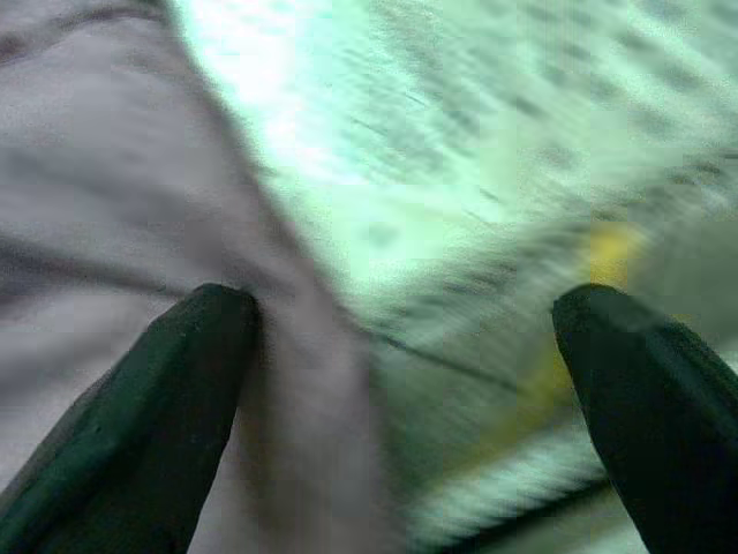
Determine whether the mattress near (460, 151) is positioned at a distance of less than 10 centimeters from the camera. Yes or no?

No.

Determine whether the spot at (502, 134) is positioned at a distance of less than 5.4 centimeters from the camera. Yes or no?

No.

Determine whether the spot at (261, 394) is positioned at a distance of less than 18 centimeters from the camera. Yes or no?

Yes.

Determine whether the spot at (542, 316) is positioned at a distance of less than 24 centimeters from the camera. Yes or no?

Yes.

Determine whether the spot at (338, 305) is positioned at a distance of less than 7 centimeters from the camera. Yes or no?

No.

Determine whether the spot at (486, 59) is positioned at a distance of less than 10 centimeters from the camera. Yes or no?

No.

